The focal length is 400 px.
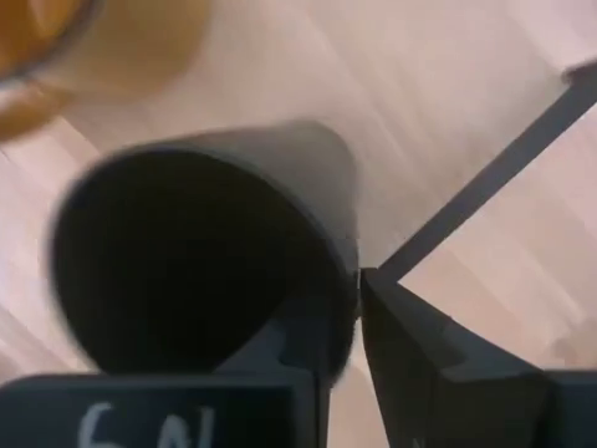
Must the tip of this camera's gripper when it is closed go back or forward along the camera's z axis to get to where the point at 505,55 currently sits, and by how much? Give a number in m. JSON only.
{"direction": "forward", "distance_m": 0.086}

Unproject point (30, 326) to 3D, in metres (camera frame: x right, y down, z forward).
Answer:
(-0.287, 0.110, 0.433)

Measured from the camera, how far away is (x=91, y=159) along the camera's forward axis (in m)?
0.388

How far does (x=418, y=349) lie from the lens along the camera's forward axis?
0.066 metres

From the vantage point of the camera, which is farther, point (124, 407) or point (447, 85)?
point (447, 85)

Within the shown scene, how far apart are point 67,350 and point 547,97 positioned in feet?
1.574

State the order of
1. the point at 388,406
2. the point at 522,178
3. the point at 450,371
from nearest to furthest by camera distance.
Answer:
the point at 450,371 < the point at 388,406 < the point at 522,178

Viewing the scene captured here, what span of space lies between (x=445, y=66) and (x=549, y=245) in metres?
0.212

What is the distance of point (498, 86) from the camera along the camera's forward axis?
0.197 meters

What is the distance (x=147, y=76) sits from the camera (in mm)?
201

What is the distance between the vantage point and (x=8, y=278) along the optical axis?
42.6cm

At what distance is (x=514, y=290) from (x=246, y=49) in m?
0.293

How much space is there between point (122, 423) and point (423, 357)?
0.046 meters

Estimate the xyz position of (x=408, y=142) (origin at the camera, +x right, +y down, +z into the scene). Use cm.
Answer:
(5.9, -4.3, 21.4)

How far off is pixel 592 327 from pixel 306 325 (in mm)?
376

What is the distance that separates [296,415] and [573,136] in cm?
36.4

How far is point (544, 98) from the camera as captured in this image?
0.631 ft

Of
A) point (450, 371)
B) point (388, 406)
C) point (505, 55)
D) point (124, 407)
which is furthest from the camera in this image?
point (505, 55)

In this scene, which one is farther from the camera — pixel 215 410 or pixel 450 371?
pixel 450 371

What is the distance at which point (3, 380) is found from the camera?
1.484 feet

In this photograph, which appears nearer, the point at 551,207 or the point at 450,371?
the point at 450,371

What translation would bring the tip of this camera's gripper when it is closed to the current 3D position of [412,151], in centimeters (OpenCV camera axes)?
(4.8, -5.8, 10.5)

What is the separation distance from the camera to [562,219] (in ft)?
1.072

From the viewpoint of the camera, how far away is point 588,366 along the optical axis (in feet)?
1.146

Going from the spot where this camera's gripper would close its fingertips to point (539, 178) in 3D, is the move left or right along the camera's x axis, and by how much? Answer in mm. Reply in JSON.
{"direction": "right", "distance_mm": 184}

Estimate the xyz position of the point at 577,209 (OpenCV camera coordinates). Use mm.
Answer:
(229, -12, 323)

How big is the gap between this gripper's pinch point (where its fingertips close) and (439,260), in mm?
269
